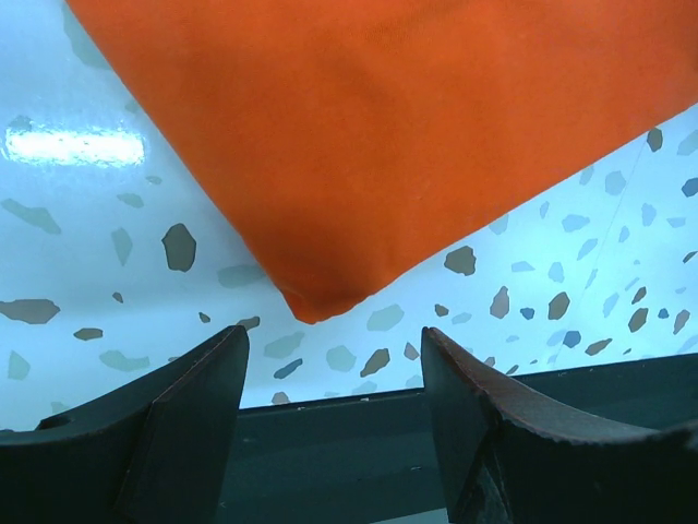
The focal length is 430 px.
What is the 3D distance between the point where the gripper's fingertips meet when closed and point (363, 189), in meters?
0.06

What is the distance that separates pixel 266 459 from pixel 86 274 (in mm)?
135

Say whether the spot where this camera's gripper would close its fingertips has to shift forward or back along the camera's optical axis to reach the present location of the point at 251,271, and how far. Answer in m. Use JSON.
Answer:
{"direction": "forward", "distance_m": 0.033}

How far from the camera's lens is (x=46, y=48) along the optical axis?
127 millimetres

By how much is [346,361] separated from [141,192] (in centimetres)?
12.4

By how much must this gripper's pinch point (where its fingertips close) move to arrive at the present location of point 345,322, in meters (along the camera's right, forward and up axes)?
(0.003, 0.059, -0.003)

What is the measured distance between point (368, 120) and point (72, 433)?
0.13 meters

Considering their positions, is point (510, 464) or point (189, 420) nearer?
point (510, 464)

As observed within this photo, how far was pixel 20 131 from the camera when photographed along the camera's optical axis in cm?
13.5

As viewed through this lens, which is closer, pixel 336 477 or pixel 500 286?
pixel 500 286

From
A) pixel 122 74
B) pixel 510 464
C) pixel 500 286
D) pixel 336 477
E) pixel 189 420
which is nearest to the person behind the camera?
pixel 510 464

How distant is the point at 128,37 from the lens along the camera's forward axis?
0.13m

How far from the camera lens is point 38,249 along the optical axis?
153 millimetres

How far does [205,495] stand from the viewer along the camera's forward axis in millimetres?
106

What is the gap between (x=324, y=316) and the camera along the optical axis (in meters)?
0.20

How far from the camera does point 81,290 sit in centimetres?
16.4

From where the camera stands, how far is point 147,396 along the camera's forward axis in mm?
86

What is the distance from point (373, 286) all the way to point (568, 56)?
4.88 inches

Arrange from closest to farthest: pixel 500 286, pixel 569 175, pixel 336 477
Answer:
pixel 569 175 < pixel 500 286 < pixel 336 477

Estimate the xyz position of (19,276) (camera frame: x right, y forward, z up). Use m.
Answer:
(-0.125, 0.156, -0.004)

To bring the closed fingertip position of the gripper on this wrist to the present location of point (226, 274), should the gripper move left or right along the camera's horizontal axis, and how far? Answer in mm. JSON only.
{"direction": "left", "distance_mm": 46}

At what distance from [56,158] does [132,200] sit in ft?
0.09

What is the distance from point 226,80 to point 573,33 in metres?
0.13

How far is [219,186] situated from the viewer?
157mm

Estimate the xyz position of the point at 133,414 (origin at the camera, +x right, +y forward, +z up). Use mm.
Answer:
(-40, 76, -27)

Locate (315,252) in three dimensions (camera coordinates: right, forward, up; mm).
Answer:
(-17, 177, 5)

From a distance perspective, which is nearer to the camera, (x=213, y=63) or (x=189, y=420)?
(x=189, y=420)
